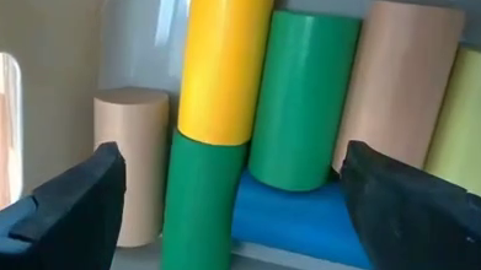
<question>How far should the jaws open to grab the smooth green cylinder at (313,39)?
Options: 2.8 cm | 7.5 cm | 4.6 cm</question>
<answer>2.8 cm</answer>
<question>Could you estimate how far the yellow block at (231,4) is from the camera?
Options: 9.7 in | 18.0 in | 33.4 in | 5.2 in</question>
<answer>5.2 in</answer>
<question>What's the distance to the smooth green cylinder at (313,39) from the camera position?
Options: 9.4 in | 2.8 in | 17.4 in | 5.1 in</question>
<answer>5.1 in</answer>
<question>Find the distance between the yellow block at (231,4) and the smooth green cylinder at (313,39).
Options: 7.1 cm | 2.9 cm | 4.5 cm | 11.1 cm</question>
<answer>2.9 cm</answer>
